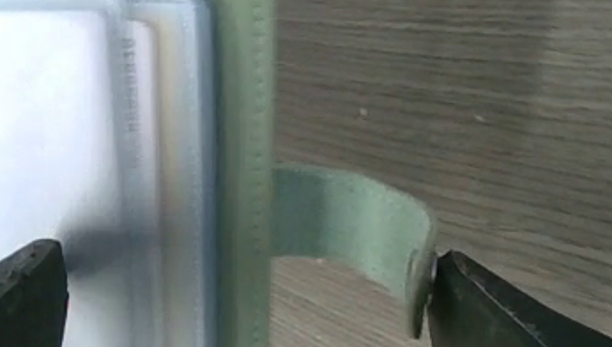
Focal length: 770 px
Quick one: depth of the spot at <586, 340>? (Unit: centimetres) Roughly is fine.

10

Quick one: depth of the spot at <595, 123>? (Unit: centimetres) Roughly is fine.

19

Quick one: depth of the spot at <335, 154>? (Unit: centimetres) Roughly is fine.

26

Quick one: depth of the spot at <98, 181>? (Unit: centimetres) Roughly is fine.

14

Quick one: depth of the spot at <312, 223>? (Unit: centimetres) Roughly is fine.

16

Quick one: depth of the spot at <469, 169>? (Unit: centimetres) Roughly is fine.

22

